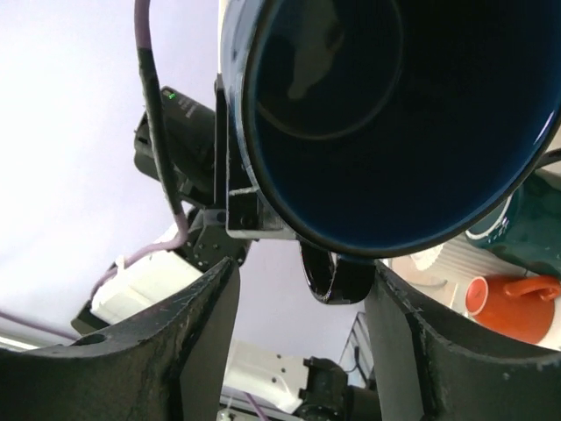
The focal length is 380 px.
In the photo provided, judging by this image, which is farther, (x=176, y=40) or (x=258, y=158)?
(x=176, y=40)

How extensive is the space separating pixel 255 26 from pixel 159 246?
1.114 feet

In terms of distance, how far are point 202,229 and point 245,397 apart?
0.57m

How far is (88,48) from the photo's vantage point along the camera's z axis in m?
0.79

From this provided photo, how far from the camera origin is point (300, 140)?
15.6 cm

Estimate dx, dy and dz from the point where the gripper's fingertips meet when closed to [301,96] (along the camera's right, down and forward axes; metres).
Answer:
(0.000, -0.067, 0.001)

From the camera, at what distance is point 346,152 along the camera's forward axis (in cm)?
15.0

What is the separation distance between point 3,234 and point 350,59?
36.47 inches

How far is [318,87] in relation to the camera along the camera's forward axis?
0.15 meters

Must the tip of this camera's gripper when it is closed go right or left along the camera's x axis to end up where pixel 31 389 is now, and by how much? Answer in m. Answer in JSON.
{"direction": "left", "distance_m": 0.035}

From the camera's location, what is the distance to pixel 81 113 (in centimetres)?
80.3

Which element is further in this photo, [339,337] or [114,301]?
[339,337]

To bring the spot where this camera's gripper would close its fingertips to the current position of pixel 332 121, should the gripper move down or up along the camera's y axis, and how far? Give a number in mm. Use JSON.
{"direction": "up", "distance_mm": 58}

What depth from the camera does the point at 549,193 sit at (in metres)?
0.28

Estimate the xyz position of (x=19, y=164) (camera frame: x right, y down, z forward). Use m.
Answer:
(-0.534, -0.095, 0.817)

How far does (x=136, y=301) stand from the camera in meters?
0.43

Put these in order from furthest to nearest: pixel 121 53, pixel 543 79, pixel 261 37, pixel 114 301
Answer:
pixel 121 53, pixel 114 301, pixel 543 79, pixel 261 37

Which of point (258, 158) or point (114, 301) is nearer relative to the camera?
point (258, 158)

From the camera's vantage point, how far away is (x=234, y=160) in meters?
0.20

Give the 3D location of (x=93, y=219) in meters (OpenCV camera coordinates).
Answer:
(-0.393, 0.020, 0.829)

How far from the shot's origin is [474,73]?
11.9 centimetres

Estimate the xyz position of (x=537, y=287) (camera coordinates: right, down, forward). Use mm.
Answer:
(217, 65, 300)

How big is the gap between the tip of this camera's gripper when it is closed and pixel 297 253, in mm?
705

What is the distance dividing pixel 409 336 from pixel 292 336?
0.84 meters

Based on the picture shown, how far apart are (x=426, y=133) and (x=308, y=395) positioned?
0.48 metres

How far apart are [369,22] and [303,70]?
1.19 inches

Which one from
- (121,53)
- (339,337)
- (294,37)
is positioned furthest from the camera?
(339,337)
